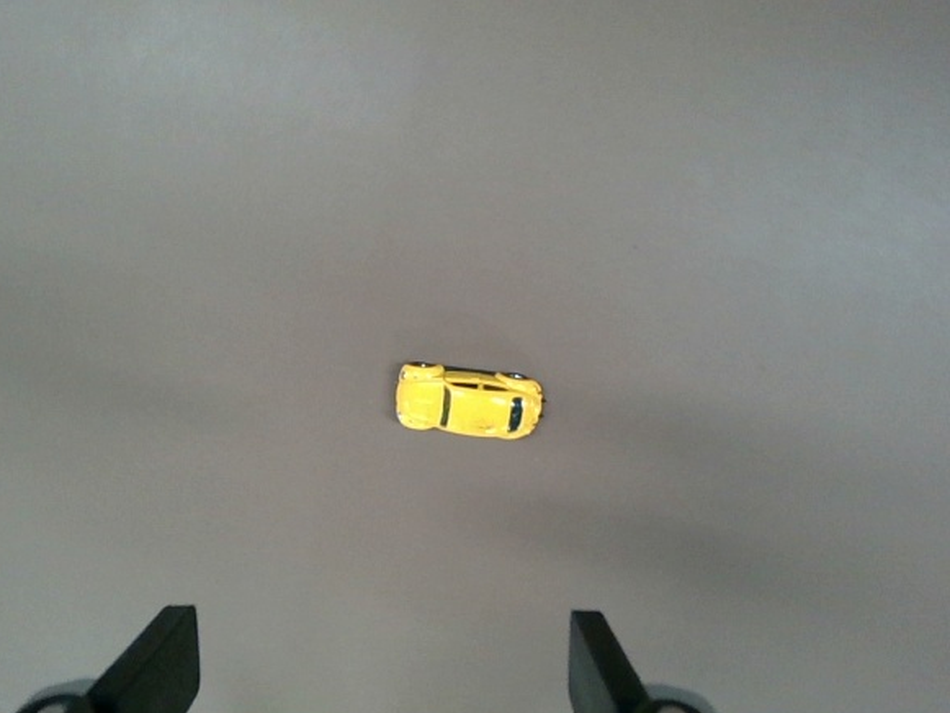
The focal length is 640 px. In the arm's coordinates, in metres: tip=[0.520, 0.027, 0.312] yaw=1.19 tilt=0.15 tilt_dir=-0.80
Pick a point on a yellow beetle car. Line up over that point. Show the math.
Yellow beetle car: pixel (476, 403)
Going straight down, the gripper lands at: (435, 377)
Offset right in the picture ≈ 0.028 m
Offset up in the picture ≈ -0.016 m
Picture right, in the arm's axes = (cos(yaw), sin(yaw)) = (cos(1.19), sin(1.19)) = (0.372, 0.928)
Picture up, in the arm's axes = (-sin(yaw), cos(yaw)) = (-0.928, 0.372)
Move = offset right × picture right + offset up × picture up = 0.028 × (0.372, 0.928) + (-0.016) × (-0.928, 0.372) = (0.025, 0.020) m
Target = tip + move = (0.520, 0.027) + (0.025, 0.020) = (0.545, 0.047) m
Distance to move = √(0.025² + 0.020²) = 0.032 m
Lined up to begin with (within 0.02 m)? 0.032 ≥ 0.02, so no
